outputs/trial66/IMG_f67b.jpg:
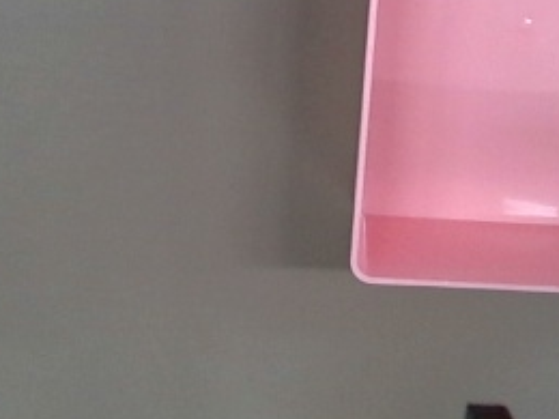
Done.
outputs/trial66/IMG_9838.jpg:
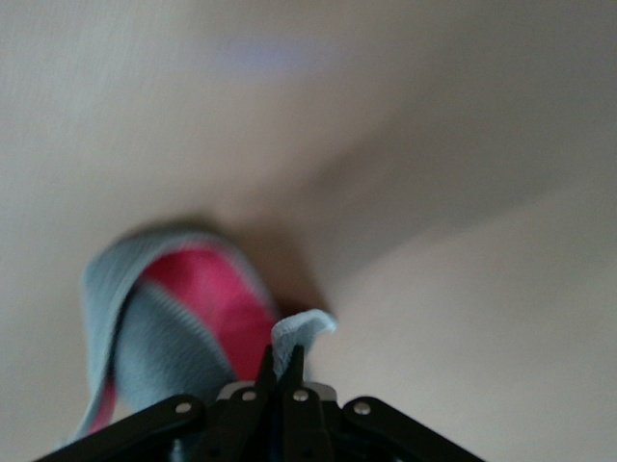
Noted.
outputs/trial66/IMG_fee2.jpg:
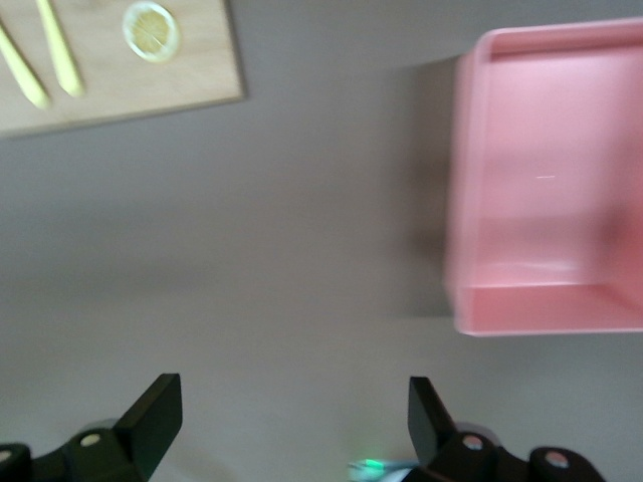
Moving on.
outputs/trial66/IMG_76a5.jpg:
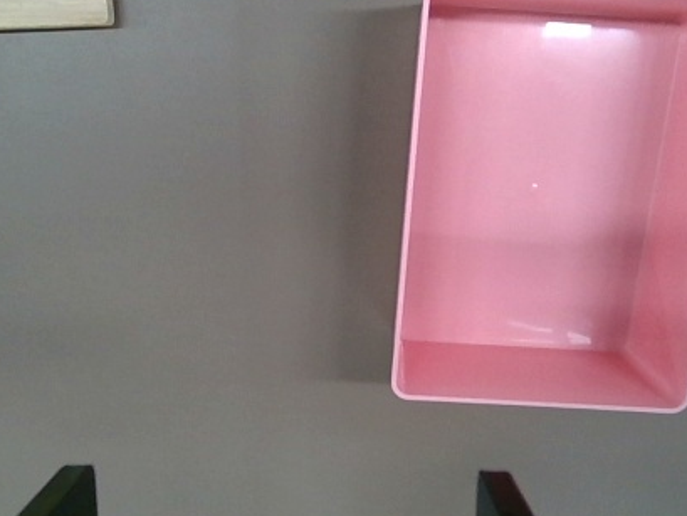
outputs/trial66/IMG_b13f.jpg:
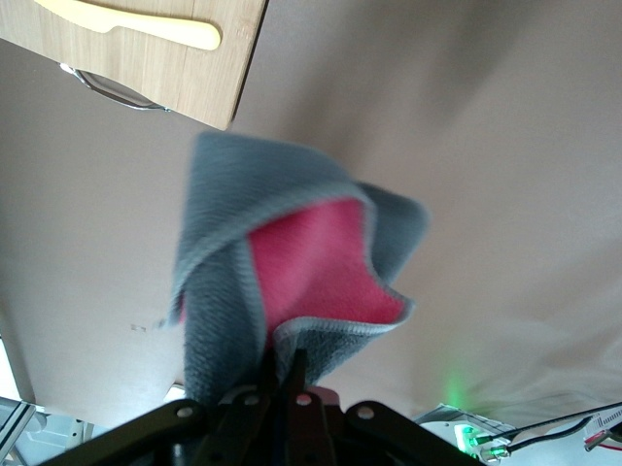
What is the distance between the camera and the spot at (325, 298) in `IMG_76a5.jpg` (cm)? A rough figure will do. About 60 centimetres from the camera.
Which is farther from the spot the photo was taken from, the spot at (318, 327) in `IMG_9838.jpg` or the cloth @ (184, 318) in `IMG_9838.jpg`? Farther: the spot at (318, 327) in `IMG_9838.jpg`
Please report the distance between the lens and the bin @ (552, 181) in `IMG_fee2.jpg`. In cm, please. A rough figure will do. Roughly 49 centimetres from the viewpoint.
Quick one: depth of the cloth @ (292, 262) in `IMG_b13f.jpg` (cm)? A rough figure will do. Depth: 19 centimetres.
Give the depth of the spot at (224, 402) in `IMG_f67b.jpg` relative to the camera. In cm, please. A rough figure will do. 69 centimetres from the camera.
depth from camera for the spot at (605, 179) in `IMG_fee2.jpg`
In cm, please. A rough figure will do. Estimated at 48 centimetres.
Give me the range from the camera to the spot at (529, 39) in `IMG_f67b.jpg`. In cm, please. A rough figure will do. Somewhere near 59 centimetres.
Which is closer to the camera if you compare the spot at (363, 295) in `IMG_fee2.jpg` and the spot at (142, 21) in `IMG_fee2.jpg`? Closer: the spot at (142, 21) in `IMG_fee2.jpg`
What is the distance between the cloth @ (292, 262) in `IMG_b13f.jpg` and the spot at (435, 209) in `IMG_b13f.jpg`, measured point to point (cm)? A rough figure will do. About 31 centimetres.
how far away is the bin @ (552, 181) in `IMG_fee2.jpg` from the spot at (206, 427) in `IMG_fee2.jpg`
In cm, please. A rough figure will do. Close to 64 centimetres.
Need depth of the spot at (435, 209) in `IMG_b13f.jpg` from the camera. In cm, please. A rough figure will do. About 45 centimetres from the camera.
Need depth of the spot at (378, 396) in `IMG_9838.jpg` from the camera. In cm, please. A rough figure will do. Roughly 28 centimetres.
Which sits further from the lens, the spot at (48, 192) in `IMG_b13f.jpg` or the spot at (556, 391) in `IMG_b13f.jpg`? The spot at (556, 391) in `IMG_b13f.jpg` is farther.
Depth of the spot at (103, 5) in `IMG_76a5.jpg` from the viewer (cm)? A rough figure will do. About 53 centimetres.
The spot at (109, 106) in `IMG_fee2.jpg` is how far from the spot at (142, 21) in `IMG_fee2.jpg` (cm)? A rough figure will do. Close to 11 centimetres.
